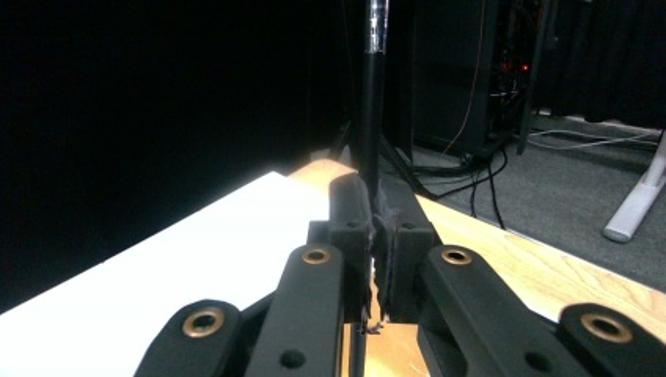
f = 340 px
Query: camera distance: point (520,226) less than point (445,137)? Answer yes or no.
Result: Yes
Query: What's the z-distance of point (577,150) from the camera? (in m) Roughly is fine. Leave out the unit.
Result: 1.6
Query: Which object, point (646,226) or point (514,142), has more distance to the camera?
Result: point (514,142)
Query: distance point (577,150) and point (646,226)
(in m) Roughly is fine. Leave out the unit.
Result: 0.5
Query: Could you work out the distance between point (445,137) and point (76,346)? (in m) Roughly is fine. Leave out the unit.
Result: 1.5
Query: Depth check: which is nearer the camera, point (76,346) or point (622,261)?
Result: point (76,346)
